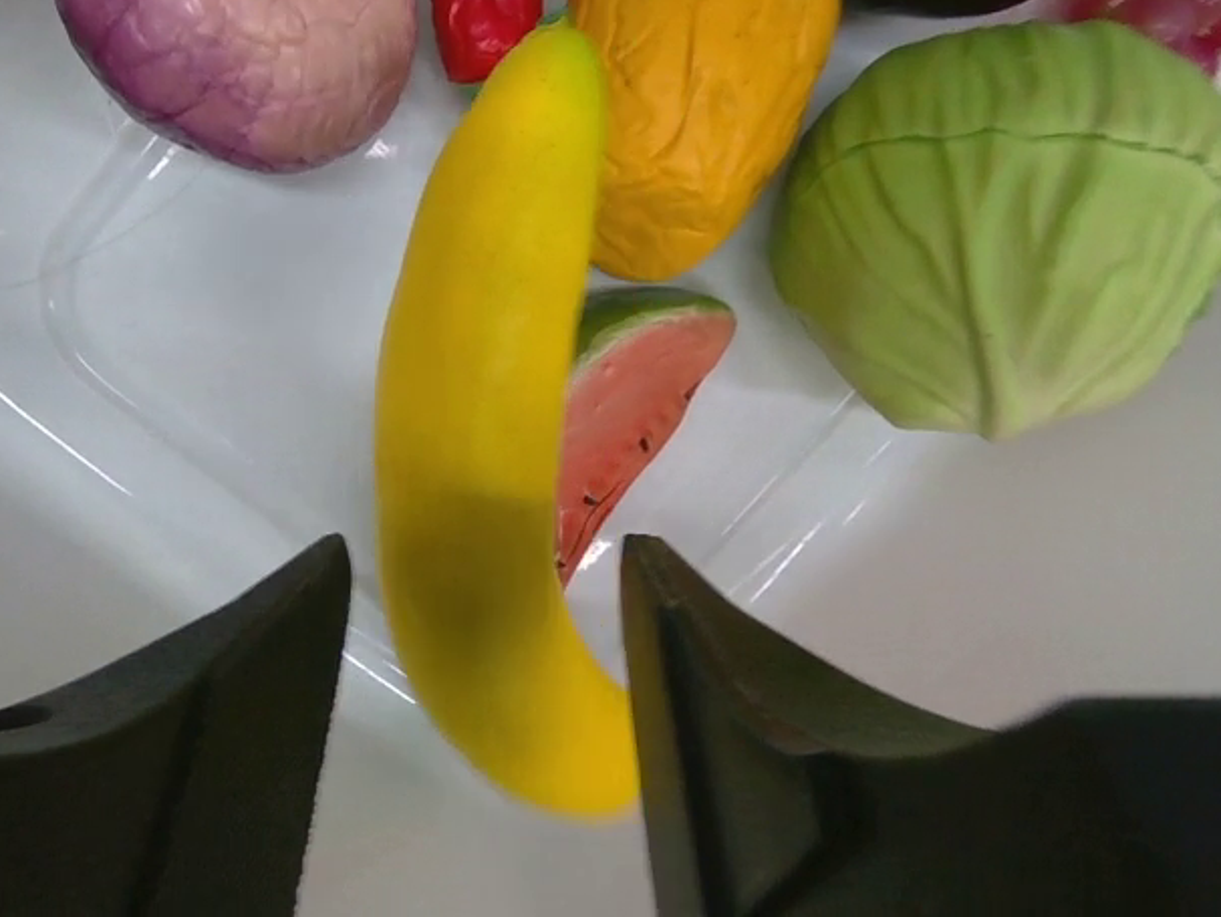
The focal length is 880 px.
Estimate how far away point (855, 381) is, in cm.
21.9
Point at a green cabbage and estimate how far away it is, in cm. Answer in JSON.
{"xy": [1020, 176], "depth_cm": 17.1}
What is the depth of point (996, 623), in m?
0.311
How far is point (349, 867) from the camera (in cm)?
28.5
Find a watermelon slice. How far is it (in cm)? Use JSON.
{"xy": [653, 327], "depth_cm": 22.2}
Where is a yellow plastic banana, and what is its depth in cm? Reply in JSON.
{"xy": [522, 700], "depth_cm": 16.3}
